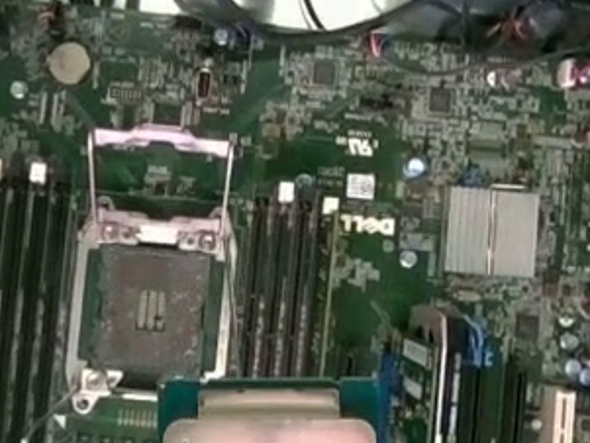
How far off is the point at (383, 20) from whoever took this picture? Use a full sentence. From where the picture was taken, the point at (383, 20) is about 37.2 cm away.
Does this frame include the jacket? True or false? False.
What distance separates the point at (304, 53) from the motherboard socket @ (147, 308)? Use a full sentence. The Euclidean distance from the point at (304, 53) to the motherboard socket @ (147, 308) measures 14.5 cm.
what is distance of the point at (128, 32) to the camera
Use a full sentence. The image puts the point at (128, 32) at a depth of 37.0 cm.
